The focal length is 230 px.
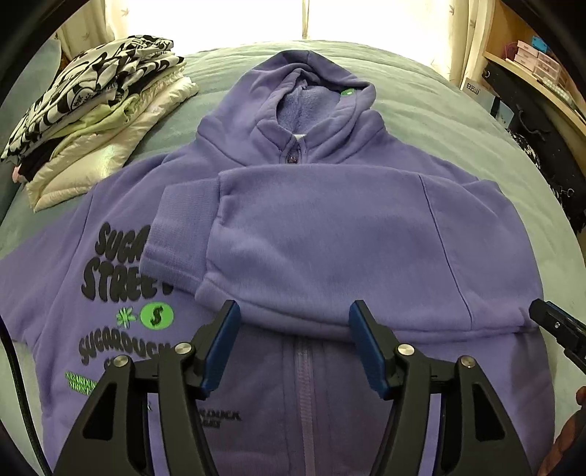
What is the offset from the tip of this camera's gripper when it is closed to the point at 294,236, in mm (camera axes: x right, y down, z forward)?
(2, -43, 21)

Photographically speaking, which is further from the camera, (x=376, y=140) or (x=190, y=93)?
(x=190, y=93)

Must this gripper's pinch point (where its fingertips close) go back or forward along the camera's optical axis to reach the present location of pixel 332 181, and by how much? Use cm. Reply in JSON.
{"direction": "forward", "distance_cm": 4.6}

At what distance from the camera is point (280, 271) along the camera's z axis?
0.137m

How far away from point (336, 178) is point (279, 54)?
303 mm

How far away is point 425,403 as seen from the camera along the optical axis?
0.047m

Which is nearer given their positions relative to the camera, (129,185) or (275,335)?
(275,335)

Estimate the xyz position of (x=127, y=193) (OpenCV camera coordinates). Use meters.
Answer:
(-0.166, -0.055, 0.178)

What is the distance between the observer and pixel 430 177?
190 mm

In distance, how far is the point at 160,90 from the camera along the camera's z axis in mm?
249

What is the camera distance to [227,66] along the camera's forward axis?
402 millimetres

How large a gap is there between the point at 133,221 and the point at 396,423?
21.9cm

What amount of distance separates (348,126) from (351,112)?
28mm

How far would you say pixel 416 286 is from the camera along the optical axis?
0.456 ft

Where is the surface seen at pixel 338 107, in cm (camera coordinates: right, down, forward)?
(5.5, -17.1, 23.0)

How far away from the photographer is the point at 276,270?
0.451 ft

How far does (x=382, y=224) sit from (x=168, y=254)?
0.151 metres

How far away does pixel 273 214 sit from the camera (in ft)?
0.528

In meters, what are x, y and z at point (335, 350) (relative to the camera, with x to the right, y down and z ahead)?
(0.025, 0.058, 0.119)

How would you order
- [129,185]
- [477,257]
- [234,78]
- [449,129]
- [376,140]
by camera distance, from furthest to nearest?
[234,78], [449,129], [376,140], [129,185], [477,257]

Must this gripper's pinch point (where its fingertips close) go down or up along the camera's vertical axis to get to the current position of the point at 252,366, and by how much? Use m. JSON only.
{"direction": "down", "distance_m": 0.032}

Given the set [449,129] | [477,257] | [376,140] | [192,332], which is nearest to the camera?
[192,332]

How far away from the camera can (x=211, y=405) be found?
0.326ft

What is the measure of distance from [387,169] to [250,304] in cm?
16.6

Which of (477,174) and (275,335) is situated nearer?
(275,335)

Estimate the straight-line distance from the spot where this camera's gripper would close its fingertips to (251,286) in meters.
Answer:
0.027

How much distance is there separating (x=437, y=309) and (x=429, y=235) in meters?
0.063
